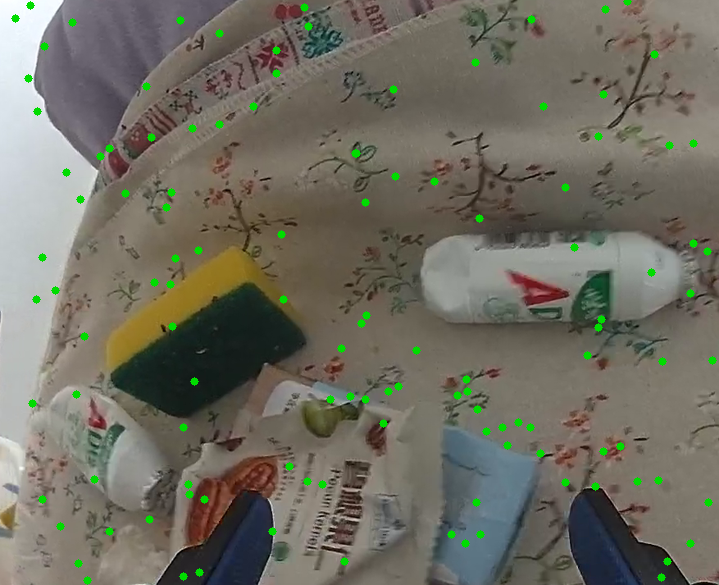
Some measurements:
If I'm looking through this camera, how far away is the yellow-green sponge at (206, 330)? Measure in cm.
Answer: about 21.6cm
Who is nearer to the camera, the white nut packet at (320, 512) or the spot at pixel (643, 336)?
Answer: the white nut packet at (320, 512)
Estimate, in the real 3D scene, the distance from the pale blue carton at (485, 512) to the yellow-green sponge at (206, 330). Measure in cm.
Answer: about 13.9cm
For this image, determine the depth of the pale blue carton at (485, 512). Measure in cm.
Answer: about 14.6cm
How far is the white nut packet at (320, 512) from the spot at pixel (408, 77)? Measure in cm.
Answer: about 16.6cm
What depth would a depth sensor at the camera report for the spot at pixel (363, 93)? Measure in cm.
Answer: about 20.0cm
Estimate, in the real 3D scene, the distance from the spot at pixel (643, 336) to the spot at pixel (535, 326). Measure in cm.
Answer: about 4.9cm
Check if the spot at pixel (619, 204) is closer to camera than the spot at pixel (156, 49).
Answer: yes
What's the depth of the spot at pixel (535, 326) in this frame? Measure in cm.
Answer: about 21.5cm
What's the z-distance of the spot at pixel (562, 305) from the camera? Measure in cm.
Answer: about 19.3cm
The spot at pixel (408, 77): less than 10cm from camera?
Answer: no
